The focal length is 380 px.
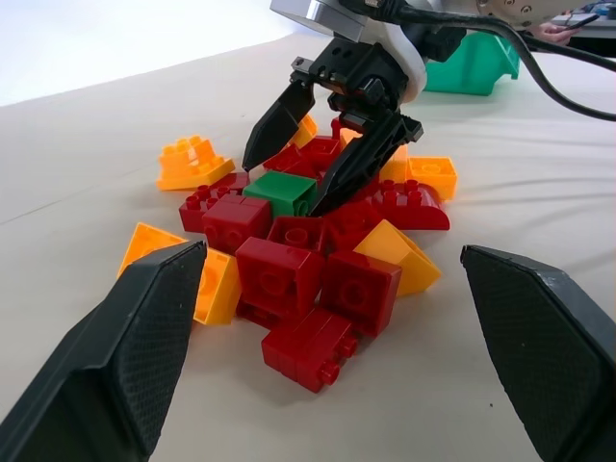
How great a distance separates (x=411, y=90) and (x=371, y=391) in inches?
6.91

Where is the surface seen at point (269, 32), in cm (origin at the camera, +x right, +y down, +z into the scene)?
(-8.5, -44.4, 83.4)

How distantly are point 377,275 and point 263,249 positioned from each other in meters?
0.05

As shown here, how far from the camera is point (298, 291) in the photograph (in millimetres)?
163

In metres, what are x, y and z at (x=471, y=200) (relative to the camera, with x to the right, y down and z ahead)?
(0.118, -0.023, 0.275)

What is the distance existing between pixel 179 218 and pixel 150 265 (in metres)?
0.20

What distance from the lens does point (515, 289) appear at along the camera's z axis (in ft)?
0.26

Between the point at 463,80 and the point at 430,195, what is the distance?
0.30 meters

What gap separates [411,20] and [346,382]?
0.17 m

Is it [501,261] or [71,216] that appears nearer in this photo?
[501,261]

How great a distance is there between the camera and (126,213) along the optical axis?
28.5 centimetres

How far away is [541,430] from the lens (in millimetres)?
69

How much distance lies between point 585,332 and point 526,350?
0.01 metres

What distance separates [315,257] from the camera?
171 mm

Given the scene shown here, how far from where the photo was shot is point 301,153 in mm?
275

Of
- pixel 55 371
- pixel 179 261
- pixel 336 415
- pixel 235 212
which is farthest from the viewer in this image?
pixel 235 212

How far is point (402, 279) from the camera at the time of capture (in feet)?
0.61

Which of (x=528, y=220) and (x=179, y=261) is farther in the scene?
(x=528, y=220)

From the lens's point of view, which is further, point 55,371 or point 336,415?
point 336,415

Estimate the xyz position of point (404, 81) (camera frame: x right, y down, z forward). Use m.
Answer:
(0.057, -0.090, 0.225)

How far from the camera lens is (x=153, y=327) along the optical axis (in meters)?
0.07

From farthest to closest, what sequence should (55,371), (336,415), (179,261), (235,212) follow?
(235,212) → (336,415) → (179,261) → (55,371)

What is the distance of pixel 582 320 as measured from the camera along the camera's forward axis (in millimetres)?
63
